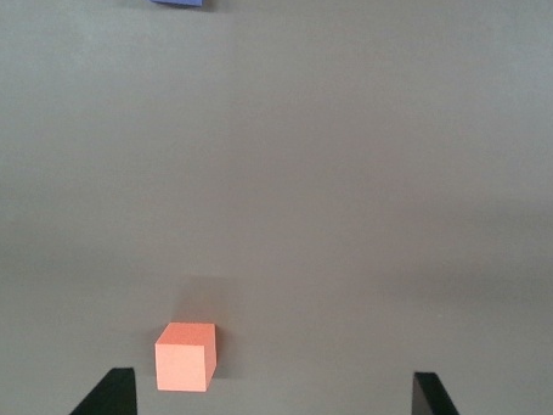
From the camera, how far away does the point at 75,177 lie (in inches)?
23.43

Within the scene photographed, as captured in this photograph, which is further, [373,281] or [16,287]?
[16,287]

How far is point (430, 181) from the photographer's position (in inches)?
22.02

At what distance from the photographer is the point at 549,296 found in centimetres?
58.1

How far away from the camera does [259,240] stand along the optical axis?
1.953ft

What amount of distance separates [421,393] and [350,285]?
1.538 ft

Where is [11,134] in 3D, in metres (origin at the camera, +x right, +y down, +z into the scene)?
(-0.319, -0.088, 0.588)

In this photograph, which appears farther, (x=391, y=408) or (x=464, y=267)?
(x=391, y=408)

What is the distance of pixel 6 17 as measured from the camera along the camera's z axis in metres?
0.556

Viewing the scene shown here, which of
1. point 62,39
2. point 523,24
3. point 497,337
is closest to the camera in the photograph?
point 523,24

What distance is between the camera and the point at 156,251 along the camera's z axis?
0.610 m

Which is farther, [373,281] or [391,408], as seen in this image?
[391,408]

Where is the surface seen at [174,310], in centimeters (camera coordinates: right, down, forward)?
(-13.3, 13.6, 62.8)

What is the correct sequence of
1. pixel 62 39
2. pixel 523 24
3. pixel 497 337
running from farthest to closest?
pixel 497 337 → pixel 62 39 → pixel 523 24

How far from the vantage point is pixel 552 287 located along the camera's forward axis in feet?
1.896

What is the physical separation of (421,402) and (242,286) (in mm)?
485

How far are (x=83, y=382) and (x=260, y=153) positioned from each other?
1.330 ft

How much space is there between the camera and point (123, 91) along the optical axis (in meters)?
0.565

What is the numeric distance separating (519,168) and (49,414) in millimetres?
713

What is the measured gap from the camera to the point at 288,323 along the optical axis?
0.619m

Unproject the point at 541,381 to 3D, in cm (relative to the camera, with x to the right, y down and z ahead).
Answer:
(36.0, 23.6, 61.0)

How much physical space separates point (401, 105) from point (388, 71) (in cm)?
4.2

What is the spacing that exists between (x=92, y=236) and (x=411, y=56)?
0.447m
